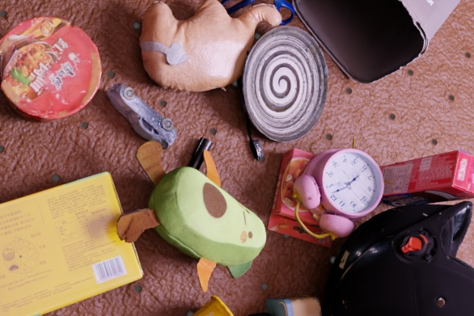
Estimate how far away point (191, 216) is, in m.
1.003
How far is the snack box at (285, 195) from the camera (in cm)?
114.8
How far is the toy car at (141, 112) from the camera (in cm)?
108.0
